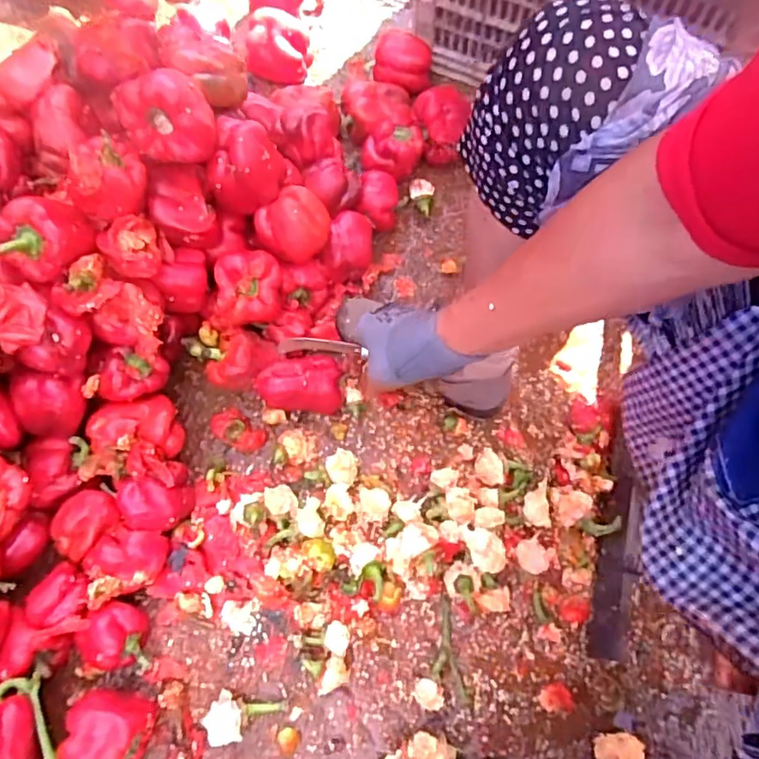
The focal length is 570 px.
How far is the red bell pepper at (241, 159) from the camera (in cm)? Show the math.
Edge pixels: (246, 119), (246, 215)
Real size: about 11.4 cm
Size in pixels = 215 - 119 = 96 px
Distance = focal length * real size / size in pixels = 570 * 11.4 / 96 = 67.7 cm
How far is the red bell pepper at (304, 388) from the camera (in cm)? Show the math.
Edge pixels: (254, 384), (340, 384)
Real size: about 11.0 cm
Size in pixels = 340 - 254 = 86 px
Distance = focal length * real size / size in pixels = 570 * 11.0 / 86 = 72.9 cm
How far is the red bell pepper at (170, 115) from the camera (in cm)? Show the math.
Edge pixels: (117, 115), (214, 115)
Real size: about 10.4 cm
Size in pixels = 214 - 117 = 97 px
Distance = focal length * real size / size in pixels = 570 * 10.4 / 97 = 61.1 cm
